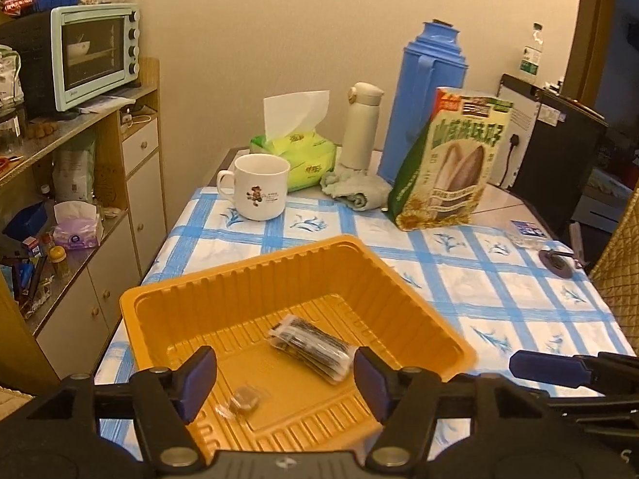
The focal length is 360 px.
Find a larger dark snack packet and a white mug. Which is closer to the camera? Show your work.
Larger dark snack packet: pixel (311, 348), depth ≈ 34.4 cm
White mug: pixel (260, 193), depth ≈ 51.6 cm
Comparison: 34.4 < 51.6
Answer: larger dark snack packet
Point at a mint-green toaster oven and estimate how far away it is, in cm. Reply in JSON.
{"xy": [94, 56], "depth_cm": 84.9}
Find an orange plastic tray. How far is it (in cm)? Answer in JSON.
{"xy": [217, 278], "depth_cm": 35.4}
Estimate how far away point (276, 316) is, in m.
0.402
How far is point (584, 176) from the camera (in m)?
0.851
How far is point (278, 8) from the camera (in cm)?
96.2
